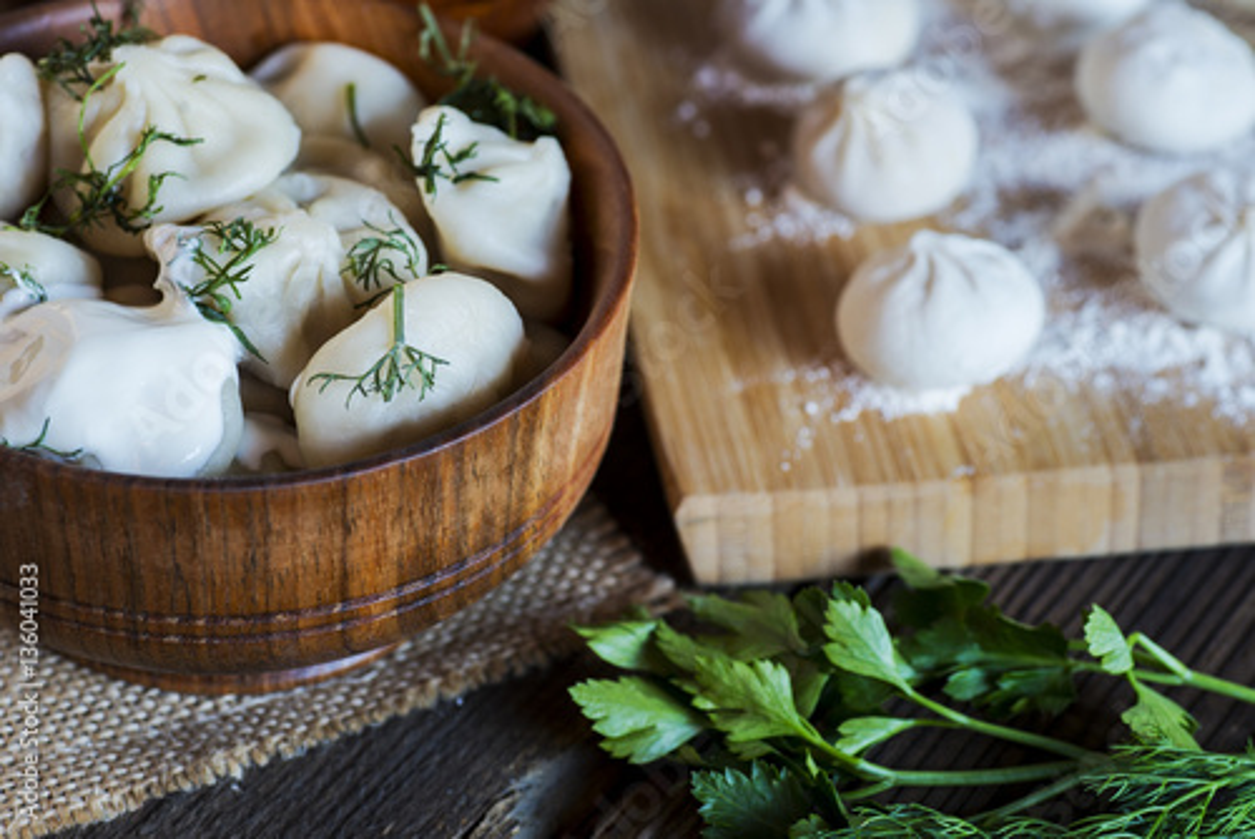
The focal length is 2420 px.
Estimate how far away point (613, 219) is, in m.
0.553
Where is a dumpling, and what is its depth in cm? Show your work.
Position in the image: (184, 144)
Edge pixels: (51, 156), (289, 116)
Size in the image = √((289 − 51)² + (156 − 116)²) = 241 px
Physical size ≈ 5.5 cm
Distance from the camera = focal length × physical size ÷ size in the image = 2420 × 5.5 ÷ 241 = 55.2 cm
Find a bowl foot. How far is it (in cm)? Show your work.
Position in the image: (239, 679)
Edge pixels: (76, 659), (397, 644)
Size in the image = √((397 − 76)² + (659 − 644)²) = 321 px
Physical size ≈ 7.5 cm
Distance from the camera = focal length × physical size ÷ size in the image = 2420 × 7.5 ÷ 321 = 56.5 cm
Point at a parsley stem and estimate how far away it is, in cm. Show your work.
Position in the image: (1000, 729)
Edge pixels: (904, 694), (1090, 757)
Size in the image = √((1090 − 904)² + (757 − 694)²) = 196 px
Physical size ≈ 4.5 cm
Distance from the camera = focal length × physical size ÷ size in the image = 2420 × 4.5 ÷ 196 = 55.6 cm
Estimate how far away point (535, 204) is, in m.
0.558
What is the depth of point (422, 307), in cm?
51.5
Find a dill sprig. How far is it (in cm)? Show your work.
Position in the image: (104, 182)
Edge pixels: (51, 234), (156, 129)
Size in the image = √((156 − 51)² + (234 − 129)²) = 148 px
Physical size ≈ 3.3 cm
Distance from the camera = focal length × physical size ÷ size in the image = 2420 × 3.3 ÷ 148 = 54.0 cm
